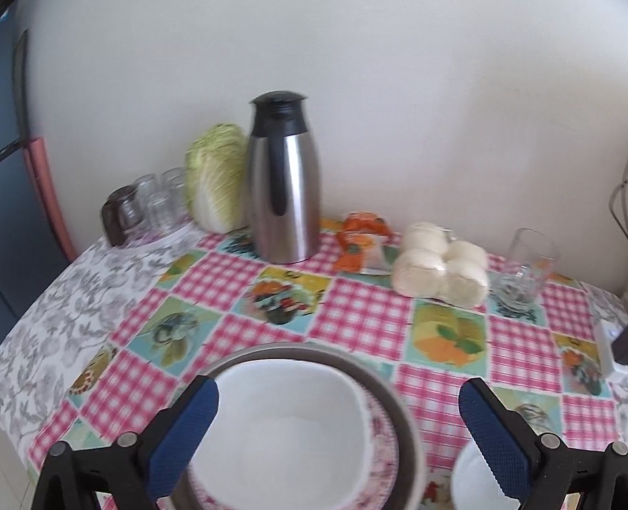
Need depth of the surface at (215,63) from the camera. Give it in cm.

Roughly 52.0 cm.

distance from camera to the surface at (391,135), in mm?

About 501 mm from the camera.

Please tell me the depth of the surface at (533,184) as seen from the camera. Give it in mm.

I'd say 433 mm.

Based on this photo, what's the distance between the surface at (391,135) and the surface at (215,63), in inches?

Looks like 16.5 in.

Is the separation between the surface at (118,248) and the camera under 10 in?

No

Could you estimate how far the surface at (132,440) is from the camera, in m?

Approximately 0.061 m.

